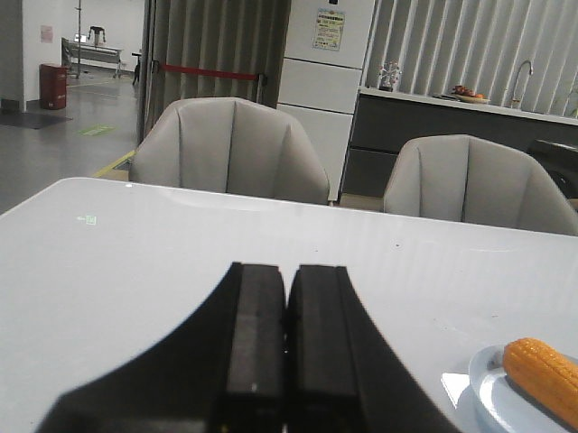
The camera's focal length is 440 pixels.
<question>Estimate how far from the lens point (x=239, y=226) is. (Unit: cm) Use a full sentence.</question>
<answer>Along the camera's viewing axis, point (x=239, y=226) is 75.3 cm out.</answer>
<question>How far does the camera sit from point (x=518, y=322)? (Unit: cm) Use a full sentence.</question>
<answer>The distance from the camera to point (x=518, y=322) is 57.4 cm.</answer>
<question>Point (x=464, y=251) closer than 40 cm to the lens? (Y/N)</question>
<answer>N</answer>
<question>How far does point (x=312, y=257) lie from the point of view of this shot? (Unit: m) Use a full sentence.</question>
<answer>Point (x=312, y=257) appears at a camera distance of 0.675 m.</answer>
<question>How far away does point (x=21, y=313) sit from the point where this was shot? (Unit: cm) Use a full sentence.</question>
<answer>The camera sees point (x=21, y=313) at a depth of 43.9 cm.</answer>
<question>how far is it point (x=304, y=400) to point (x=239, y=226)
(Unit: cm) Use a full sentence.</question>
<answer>The 3D distance between point (x=304, y=400) and point (x=239, y=226) comes to 68.8 cm.</answer>
